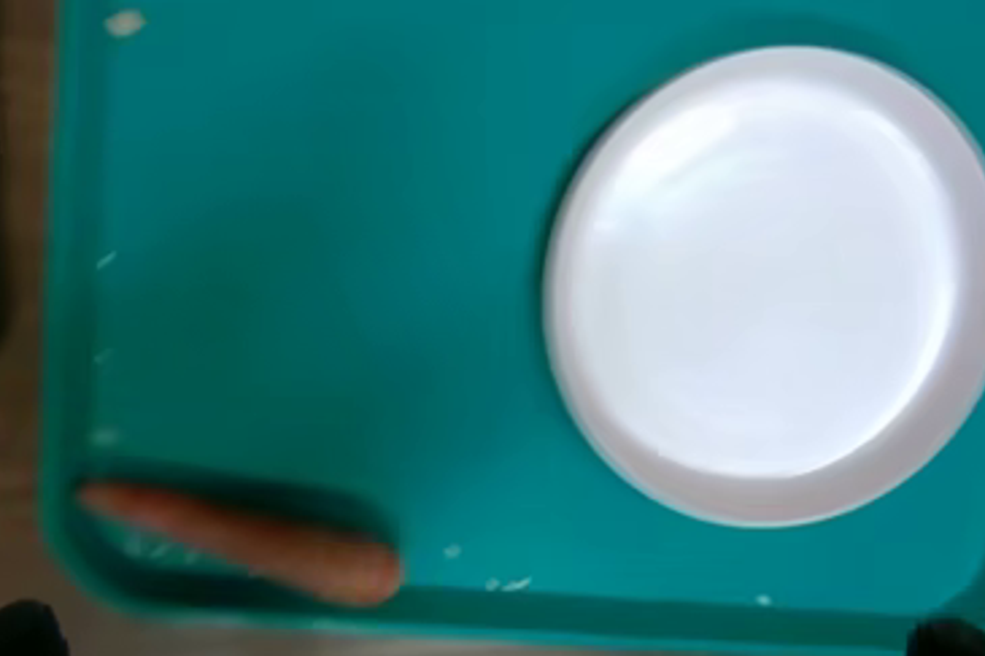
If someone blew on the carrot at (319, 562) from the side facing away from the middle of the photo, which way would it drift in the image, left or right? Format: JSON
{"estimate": "right"}
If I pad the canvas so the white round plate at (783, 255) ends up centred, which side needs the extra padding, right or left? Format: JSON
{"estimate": "right"}
